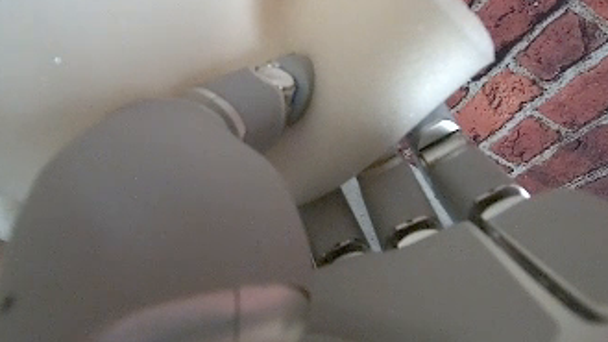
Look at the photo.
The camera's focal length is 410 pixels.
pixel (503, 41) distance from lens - 19 in.
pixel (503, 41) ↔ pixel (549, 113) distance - 5 in.
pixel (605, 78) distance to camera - 18 in.
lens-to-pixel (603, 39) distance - 17 in.
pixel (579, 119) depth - 21 in.
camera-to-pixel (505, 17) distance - 18 in.
